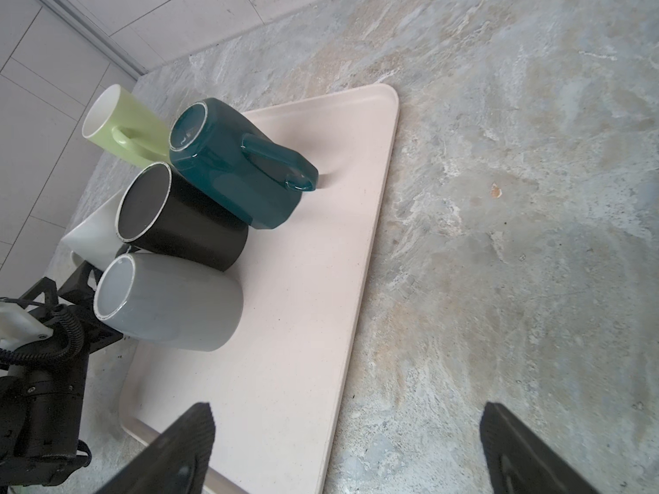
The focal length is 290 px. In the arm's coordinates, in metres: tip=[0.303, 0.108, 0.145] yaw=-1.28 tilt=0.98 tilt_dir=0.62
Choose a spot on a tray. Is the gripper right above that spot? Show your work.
Tray: pixel (270, 382)
Where the gripper would land: (432, 406)
Error right in the picture ≈ -0.143 m
Error up in the picture ≈ 0.017 m
Picture right, in the arm's axes = (cos(yaw), sin(yaw)) = (cos(-1.28), sin(-1.28)) = (0.287, -0.958)
Picture up, in the arm's axes = (-sin(yaw), cos(yaw)) = (0.958, 0.287)
Move = error right × picture right + error up × picture up = -0.143 × (0.287, -0.958) + 0.017 × (0.958, 0.287) = (-0.025, 0.142) m
Target = tip + move = (0.303, 0.108) + (-0.025, 0.142) = (0.278, 0.250) m
Distance to move = √((-0.025)² + 0.142²) = 0.144 m
Lined up (within 0.02 m)? 0.144 ≥ 0.02, so no
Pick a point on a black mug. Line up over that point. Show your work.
Black mug: pixel (169, 220)
Where the gripper would land: (432, 406)
Error right in the picture ≈ -0.205 m
Error up in the picture ≈ 0.143 m
Picture right, in the arm's axes = (cos(yaw), sin(yaw)) = (cos(-1.28), sin(-1.28)) = (0.287, -0.958)
Picture up, in the arm's axes = (-sin(yaw), cos(yaw)) = (0.958, 0.287)
Move = error right × picture right + error up × picture up = -0.205 × (0.287, -0.958) + 0.143 × (0.958, 0.287) = (0.078, 0.237) m
Target = tip + move = (0.303, 0.108) + (0.078, 0.237) = (0.381, 0.345) m
Distance to move = √(0.078² + 0.237²) = 0.250 m
Lined up already (within 0.02 m)? 0.250 ≥ 0.02, so no
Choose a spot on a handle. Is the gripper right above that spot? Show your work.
Handle: pixel (294, 159)
Where the gripper would land: (432, 406)
Error right in the picture ≈ -0.089 m
Error up in the picture ≈ 0.188 m
Picture right, in the arm's axes = (cos(yaw), sin(yaw)) = (cos(-1.28), sin(-1.28)) = (0.287, -0.958)
Picture up, in the arm's axes = (-sin(yaw), cos(yaw)) = (0.958, 0.287)
Move = error right × picture right + error up × picture up = -0.089 × (0.287, -0.958) + 0.188 × (0.958, 0.287) = (0.155, 0.139) m
Target = tip + move = (0.303, 0.108) + (0.155, 0.139) = (0.458, 0.247) m
Distance to move = √(0.155² + 0.139²) = 0.208 m
Lined up (within 0.02 m)? 0.208 ≥ 0.02, so no
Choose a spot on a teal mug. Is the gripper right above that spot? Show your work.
Teal mug: pixel (253, 175)
Where the gripper would land: (432, 406)
Error right in the picture ≈ -0.131 m
Error up in the picture ≈ 0.181 m
Picture right, in the arm's axes = (cos(yaw), sin(yaw)) = (cos(-1.28), sin(-1.28)) = (0.287, -0.958)
Picture up, in the arm's axes = (-sin(yaw), cos(yaw)) = (0.958, 0.287)
Move = error right × picture right + error up × picture up = -0.131 × (0.287, -0.958) + 0.181 × (0.958, 0.287) = (0.136, 0.177) m
Target = tip + move = (0.303, 0.108) + (0.136, 0.177) = (0.439, 0.285) m
Distance to move = √(0.136² + 0.177²) = 0.223 m
Lined up (within 0.02 m)? 0.223 ≥ 0.02, so no
